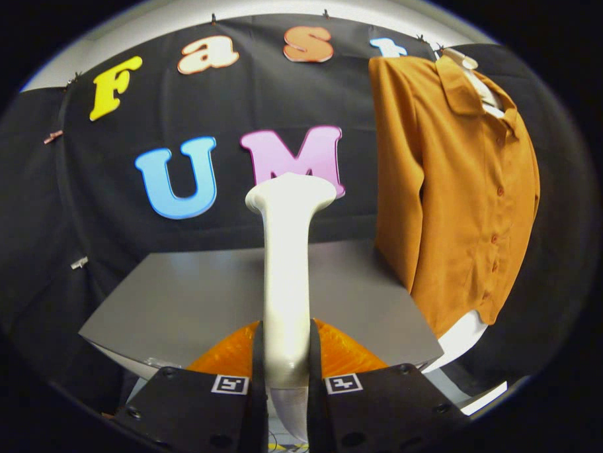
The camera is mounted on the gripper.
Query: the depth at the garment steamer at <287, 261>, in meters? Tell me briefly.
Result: The z-distance from the camera to the garment steamer at <287, 261> is 0.147 meters.
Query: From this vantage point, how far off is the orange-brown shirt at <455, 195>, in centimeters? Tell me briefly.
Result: The estimated depth of the orange-brown shirt at <455, 195> from the camera is 24.6 centimeters.
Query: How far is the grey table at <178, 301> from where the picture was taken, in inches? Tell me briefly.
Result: The grey table at <178, 301> appears at a camera distance of 11.2 inches.
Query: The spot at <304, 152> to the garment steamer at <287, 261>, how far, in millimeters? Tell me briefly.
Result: The estimated distance from the garment steamer at <287, 261> to the spot at <304, 152> is 661 millimeters.
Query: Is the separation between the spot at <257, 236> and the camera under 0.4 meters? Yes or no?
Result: no
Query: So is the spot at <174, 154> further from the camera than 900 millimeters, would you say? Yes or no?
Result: no
